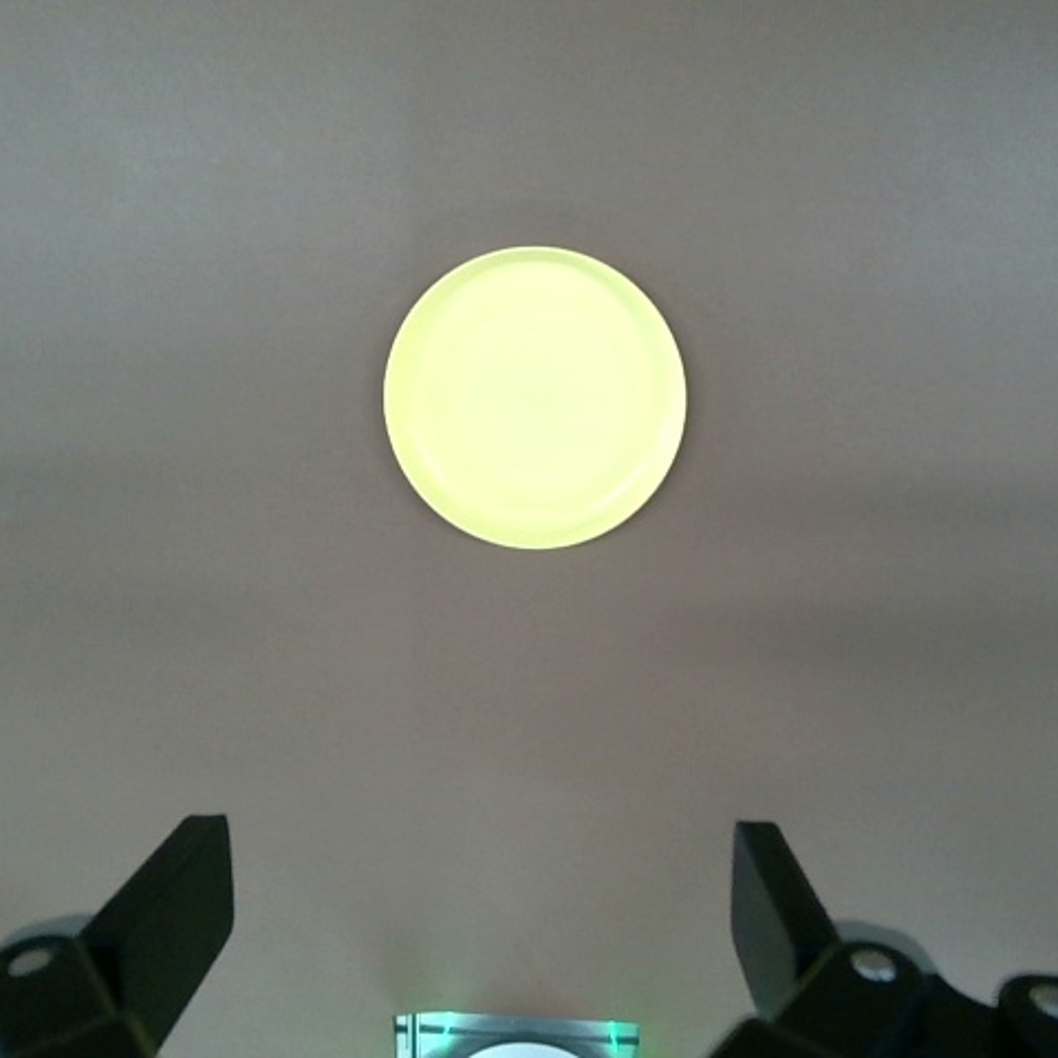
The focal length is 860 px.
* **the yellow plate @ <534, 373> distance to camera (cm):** 53
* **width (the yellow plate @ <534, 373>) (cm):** 18
